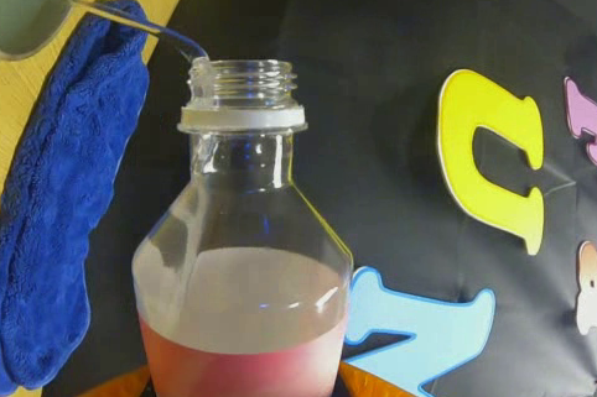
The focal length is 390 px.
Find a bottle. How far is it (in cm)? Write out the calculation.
Location: (242, 256)
Opposite edges: (134, 281), (349, 288)
Apparent size = sqrt((349 - 134)^2 + (288 - 281)^2) = 215 px
Actual size ≈ 5.1 cm
Depth = focal length * actual size / apparent size = 390 * 5.1 / 215 = 9.3 cm
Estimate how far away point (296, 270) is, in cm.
8.6
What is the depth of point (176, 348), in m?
0.09
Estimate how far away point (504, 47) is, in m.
0.67
